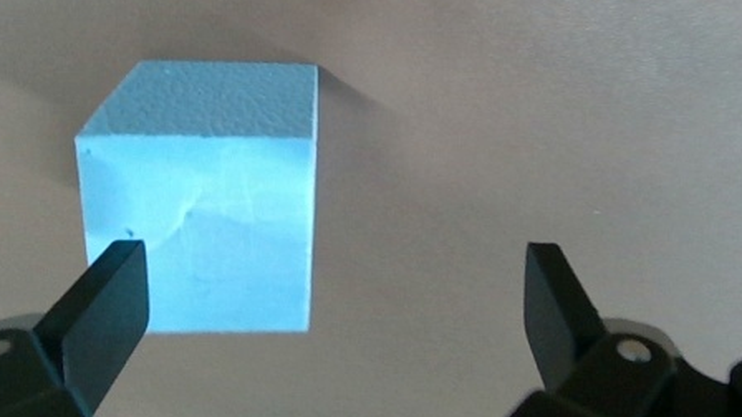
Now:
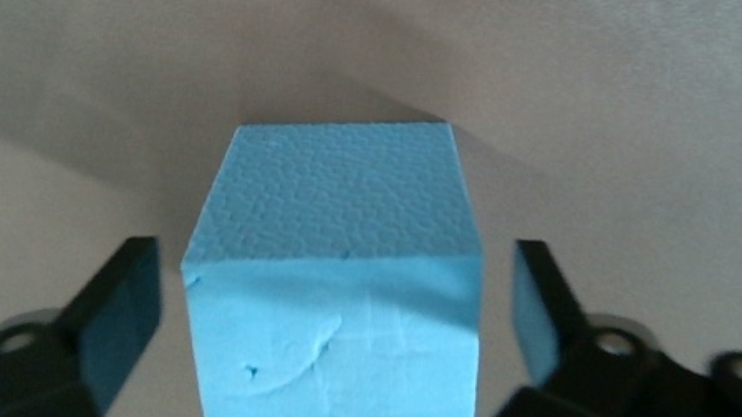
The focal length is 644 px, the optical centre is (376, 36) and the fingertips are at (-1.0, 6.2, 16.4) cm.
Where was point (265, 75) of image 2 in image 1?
[165, 17]
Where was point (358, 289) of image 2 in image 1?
[215, 164]
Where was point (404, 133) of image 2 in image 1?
[277, 69]
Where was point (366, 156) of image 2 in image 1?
[241, 81]
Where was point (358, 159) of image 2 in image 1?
[234, 83]
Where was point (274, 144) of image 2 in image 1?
[167, 72]
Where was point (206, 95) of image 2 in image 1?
[114, 32]
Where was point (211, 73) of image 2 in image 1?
[119, 13]
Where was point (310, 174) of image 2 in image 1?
[192, 90]
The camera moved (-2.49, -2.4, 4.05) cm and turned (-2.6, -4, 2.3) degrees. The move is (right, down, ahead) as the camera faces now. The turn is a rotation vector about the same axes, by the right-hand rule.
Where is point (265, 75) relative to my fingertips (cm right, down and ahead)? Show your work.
Same point in image 1: (165, 17)
Lens distortion: small
Corrected for the turn = (165, 17) rotated by (2.6, 4, -2.3) degrees = (212, -4)
Parallax in y = -4 − 75 = -79 px
Pixels from centre = -4 − 36 = -40 px
Depth = (focal length × move down − pixels from centre × move ahead) / parallax = (644 × (-2.4) − (-40) × 4.05) / (-79) = (-1545.6 − (-162)) / (-79) = -1383.6 / (-79) = 17.5 cm
Right of the camera = (x − centre x) × depth / focal length = (265 − 376) × 17.5 / 644 = -3.0 cm
Down from the camera = (y − centre y) × depth / focal length = (75 − 36) × 17.5 / 644 = 1.1 cm
Offset = (right, down, depth) − fingertips = (-3.0, 1.1, 17.5) − (-1.0, 6.2, 16.4) = (-2.0, -5.1, 1.1) cm
Is that point where the fingertips would close? no
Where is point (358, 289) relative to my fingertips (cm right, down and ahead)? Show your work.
Same point in image 1: (215, 164)
Lens distortion: small
Corrected for the turn = (215, 164) rotated by (2.6, 4, -2.3) degrees = (268, 138)
Parallax in y = 138 − 289 = -151 px
Pixels from centre = 138 − 36 = 102 px
Depth = (focal length × move down − pixels from centre × move ahead) / parallax = (644 × (-2.4) − 102 × 4.05) / (-151) = (-1545.6 − 413.1) / (-151) = -1958.7 / (-151) = 13.0 cm
Right of the camera = (x − centre x) × depth / focal length = (358 − 376) × 13.0 / 644 = -0.4 cm
Down from the camera = (y − centre y) × depth / focal length = (289 − 36) × 13.0 / 644 = 5.1 cm
Offset = (right, down, depth) − fingertips = (-0.4, 5.1, 13.0) − (-1.0, 6.2, 16.4) = (0.6, -1.1, -3.4) cm
Is that point where the fingertips would close? maybe
